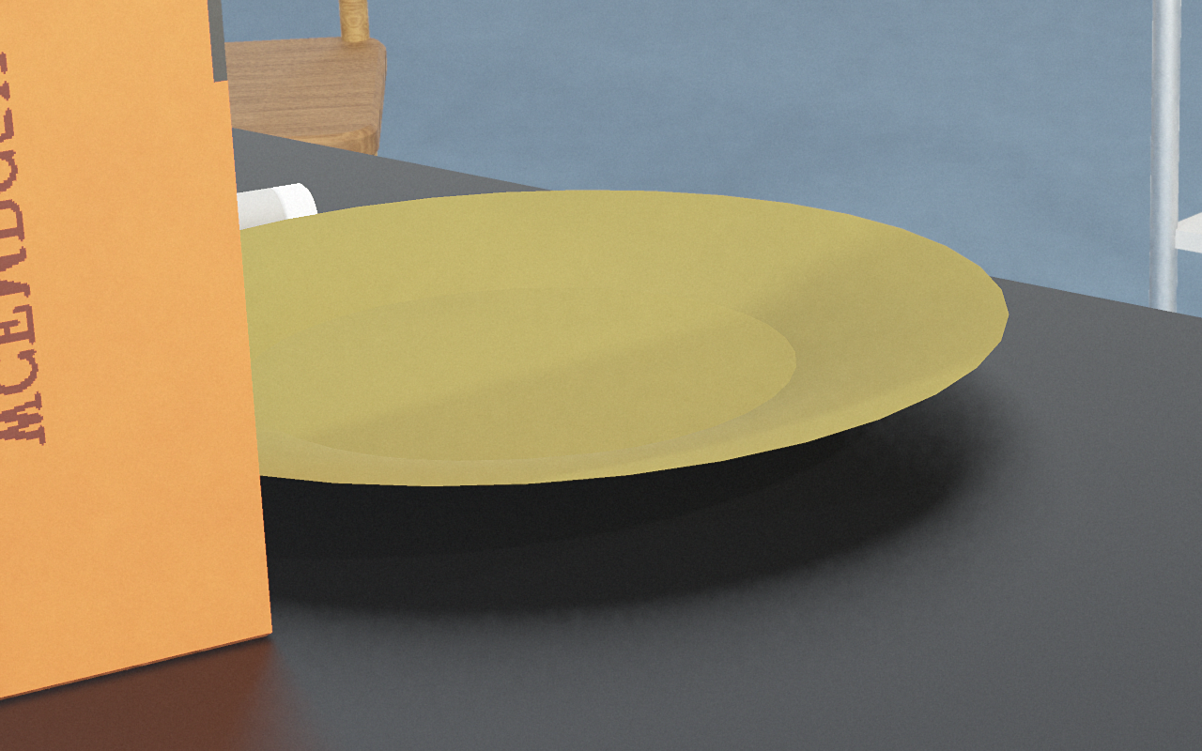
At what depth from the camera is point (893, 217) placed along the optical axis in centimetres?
411.8

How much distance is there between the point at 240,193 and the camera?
0.78 meters

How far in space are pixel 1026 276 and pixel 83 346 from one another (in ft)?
11.04

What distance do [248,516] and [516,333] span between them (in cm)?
16.9

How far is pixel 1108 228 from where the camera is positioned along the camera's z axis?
402.4cm

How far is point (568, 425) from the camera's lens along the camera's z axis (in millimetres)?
649

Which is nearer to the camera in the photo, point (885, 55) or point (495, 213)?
point (495, 213)

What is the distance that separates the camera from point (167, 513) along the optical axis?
54.3 centimetres

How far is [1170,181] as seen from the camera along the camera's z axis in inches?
89.68

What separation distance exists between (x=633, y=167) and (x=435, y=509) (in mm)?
3819

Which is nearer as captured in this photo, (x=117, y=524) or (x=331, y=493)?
(x=117, y=524)

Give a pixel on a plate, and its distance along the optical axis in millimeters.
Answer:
(590, 333), 708 millimeters

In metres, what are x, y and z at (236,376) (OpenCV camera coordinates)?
(-0.063, 0.000, 0.543)

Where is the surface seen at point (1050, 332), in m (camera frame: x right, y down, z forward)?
(0.101, -0.010, 0.708)

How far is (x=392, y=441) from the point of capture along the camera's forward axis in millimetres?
644

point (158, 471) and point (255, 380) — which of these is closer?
point (158, 471)

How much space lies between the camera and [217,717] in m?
0.53

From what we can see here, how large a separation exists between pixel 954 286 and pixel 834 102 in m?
4.08
